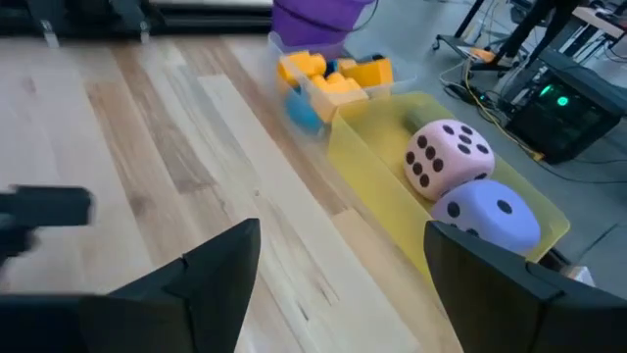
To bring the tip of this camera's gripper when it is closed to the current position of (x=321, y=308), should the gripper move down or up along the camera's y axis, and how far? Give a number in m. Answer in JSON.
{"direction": "down", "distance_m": 0.097}

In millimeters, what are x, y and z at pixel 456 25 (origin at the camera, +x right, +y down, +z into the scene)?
(1722, -1843, 3812)

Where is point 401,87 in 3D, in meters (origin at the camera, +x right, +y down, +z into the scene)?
(0.123, -0.126, 0.446)

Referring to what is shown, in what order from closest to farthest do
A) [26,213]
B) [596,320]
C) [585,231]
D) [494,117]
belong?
[596,320], [26,213], [585,231], [494,117]

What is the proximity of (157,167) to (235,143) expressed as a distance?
9.2 cm

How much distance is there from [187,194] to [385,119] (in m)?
0.296

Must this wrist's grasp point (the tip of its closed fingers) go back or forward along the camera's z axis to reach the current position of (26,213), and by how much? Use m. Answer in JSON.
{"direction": "forward", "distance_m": 0.043}

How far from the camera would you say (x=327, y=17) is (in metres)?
0.454

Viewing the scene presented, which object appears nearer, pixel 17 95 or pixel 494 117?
pixel 17 95

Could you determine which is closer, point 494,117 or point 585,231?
point 585,231

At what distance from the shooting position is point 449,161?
1.178 feet

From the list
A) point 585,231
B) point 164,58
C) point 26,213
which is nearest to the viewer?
point 26,213

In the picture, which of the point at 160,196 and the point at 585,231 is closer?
the point at 160,196

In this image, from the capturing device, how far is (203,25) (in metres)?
0.505

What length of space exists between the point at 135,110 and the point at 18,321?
386mm

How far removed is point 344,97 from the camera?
1.262 ft

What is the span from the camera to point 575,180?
2.336m

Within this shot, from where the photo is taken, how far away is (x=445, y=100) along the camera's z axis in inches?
99.93

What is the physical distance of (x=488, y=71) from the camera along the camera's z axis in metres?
3.066

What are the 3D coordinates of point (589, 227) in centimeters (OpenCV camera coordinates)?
(175.2, 31.6, 200.3)

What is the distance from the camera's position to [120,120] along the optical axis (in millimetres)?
351

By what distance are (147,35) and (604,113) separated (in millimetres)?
2767

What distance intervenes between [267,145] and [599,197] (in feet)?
9.294

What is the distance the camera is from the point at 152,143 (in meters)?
0.344

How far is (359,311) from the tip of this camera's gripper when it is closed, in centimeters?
21.3

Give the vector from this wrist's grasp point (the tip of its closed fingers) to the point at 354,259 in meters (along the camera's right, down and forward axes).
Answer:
(0.031, 0.065, 0.218)

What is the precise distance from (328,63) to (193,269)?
41.8 centimetres
